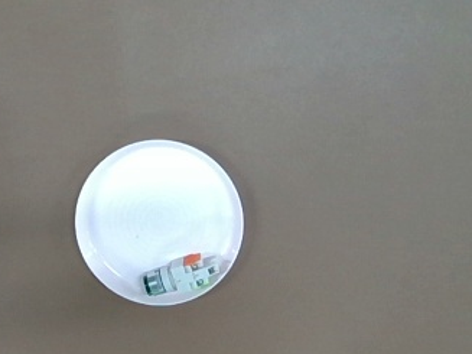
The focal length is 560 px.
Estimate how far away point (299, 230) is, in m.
0.624
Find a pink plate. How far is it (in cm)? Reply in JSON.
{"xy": [143, 205], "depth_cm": 61.8}
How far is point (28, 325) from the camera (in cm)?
65.1
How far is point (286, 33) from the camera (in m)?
0.592
